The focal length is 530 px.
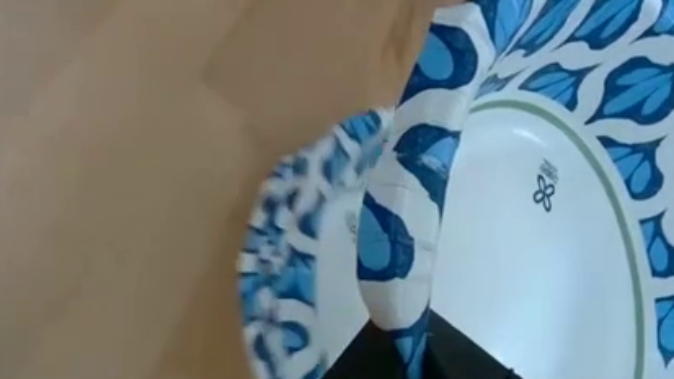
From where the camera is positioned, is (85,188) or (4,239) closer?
(4,239)

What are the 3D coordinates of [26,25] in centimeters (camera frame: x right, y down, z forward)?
(-12.7, -6.7, 22.4)

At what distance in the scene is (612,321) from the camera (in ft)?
0.558

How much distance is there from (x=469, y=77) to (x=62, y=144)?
0.608ft

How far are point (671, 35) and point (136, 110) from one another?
0.211 m

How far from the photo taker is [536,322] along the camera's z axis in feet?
0.511

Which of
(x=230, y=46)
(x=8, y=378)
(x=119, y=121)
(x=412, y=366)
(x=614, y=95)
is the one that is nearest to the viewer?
(x=412, y=366)

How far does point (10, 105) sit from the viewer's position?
21.2cm

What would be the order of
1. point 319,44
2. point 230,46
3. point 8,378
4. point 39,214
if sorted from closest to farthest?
1. point 8,378
2. point 39,214
3. point 230,46
4. point 319,44

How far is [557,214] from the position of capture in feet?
0.543

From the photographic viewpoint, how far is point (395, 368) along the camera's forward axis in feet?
0.248

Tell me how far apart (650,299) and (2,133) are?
0.803 ft

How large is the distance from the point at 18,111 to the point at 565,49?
0.201 metres

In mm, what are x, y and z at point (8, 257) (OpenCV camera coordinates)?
(-123, 26, 197)

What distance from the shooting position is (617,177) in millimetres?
175

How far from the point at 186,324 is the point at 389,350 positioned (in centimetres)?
17.9

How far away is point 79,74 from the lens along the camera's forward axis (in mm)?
233

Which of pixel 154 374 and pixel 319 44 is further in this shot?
pixel 319 44

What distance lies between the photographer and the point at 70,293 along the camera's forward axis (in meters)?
0.208

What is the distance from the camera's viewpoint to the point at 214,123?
0.900 ft

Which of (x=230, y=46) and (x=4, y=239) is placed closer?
(x=4, y=239)

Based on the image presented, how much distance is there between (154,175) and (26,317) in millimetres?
80

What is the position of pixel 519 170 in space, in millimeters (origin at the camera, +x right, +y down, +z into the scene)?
(55, -5, 158)
